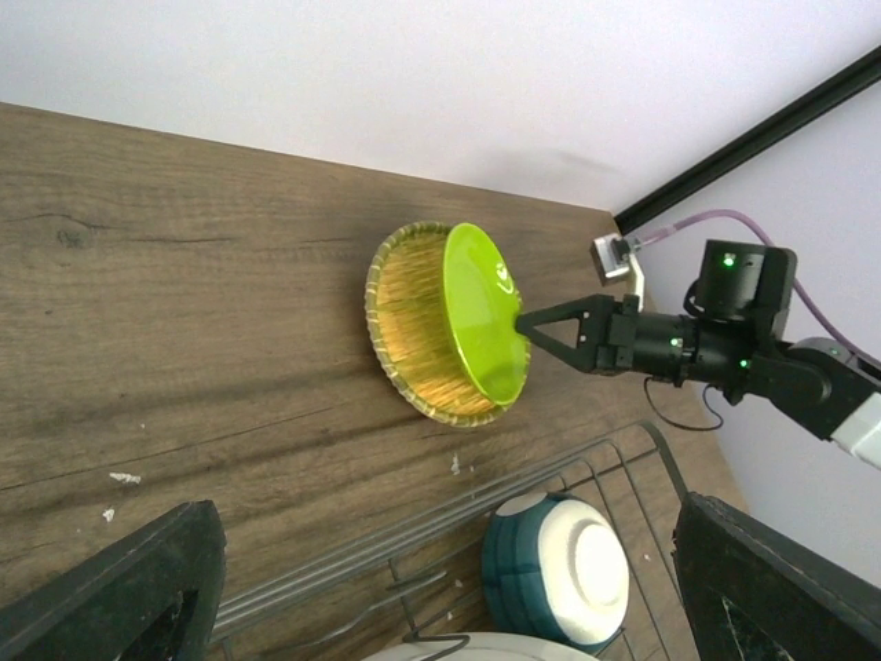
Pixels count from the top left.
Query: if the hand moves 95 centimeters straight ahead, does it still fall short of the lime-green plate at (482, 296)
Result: No
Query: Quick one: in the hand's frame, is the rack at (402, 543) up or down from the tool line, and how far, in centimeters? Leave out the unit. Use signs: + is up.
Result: -21.2
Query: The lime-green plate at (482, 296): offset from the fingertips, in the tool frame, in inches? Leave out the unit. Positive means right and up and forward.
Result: +1.2, -4.0, +15.0
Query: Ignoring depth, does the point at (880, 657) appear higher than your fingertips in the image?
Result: No
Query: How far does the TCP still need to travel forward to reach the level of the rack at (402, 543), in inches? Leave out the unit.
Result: 8.0
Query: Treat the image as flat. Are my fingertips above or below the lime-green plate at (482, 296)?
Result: Below
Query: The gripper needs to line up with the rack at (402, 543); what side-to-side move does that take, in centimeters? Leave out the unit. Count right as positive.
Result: -3.1
